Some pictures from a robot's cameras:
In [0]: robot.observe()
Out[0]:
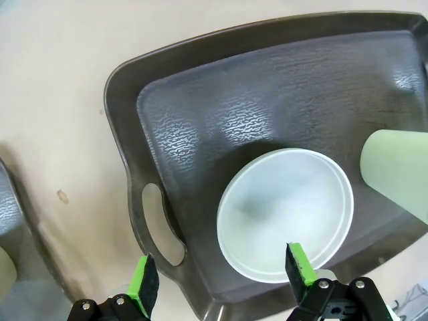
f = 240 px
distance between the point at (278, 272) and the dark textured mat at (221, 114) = 14.6 centimetres
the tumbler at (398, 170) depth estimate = 16.7 centimetres
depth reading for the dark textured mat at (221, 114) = 20.4 centimetres
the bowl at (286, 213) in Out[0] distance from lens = 20.5 centimetres
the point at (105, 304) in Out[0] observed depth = 8.7 centimetres
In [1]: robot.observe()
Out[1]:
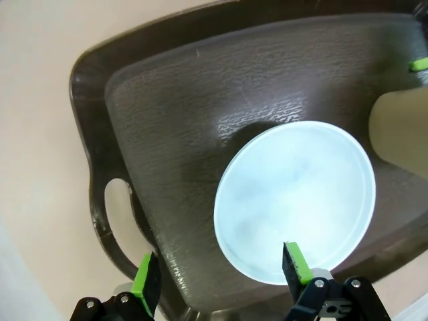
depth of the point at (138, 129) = 18.2 centimetres
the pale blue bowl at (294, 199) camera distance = 18.5 centimetres
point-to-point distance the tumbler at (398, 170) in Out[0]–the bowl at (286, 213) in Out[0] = 11.1 centimetres
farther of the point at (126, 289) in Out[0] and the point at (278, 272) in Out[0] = the point at (278, 272) in Out[0]
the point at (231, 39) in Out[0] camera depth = 17.7 centimetres
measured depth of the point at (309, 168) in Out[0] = 19.4 centimetres
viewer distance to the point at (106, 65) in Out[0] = 18.2 centimetres
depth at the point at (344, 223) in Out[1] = 17.8 centimetres
